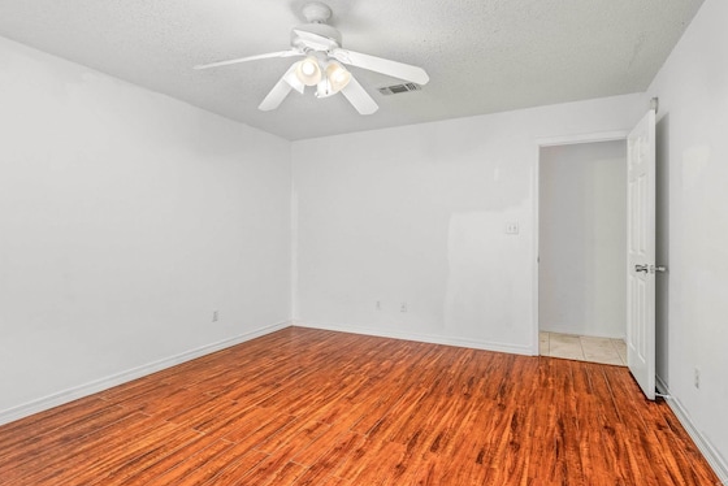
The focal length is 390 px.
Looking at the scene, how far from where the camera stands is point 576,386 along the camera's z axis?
311 centimetres

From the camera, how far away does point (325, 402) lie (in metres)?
2.86

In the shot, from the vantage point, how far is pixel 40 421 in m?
2.56

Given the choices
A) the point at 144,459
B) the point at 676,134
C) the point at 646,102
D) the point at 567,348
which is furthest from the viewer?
the point at 567,348

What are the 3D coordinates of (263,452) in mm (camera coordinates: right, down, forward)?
(-563, 1174, 2179)

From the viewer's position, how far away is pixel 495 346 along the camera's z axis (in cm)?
410

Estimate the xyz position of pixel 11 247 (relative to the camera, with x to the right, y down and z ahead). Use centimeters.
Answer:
(-232, 3, 260)

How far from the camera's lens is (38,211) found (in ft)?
8.96

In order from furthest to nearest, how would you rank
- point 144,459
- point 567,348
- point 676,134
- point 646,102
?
point 567,348 > point 646,102 > point 676,134 > point 144,459

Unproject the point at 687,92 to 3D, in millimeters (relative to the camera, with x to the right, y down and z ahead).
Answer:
(2009, -932, 2409)

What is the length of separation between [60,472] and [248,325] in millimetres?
2586

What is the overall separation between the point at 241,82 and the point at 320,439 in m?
2.76

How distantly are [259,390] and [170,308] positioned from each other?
1.28 metres

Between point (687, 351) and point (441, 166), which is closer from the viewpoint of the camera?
point (687, 351)

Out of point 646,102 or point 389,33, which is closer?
point 389,33

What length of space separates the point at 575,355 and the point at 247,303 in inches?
142

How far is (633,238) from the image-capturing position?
3.23 metres

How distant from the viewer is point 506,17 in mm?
2266

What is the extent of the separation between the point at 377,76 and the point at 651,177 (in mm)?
2132

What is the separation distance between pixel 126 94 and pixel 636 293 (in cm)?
452

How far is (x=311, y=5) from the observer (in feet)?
6.93

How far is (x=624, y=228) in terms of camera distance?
4.48m

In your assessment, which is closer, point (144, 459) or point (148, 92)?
point (144, 459)
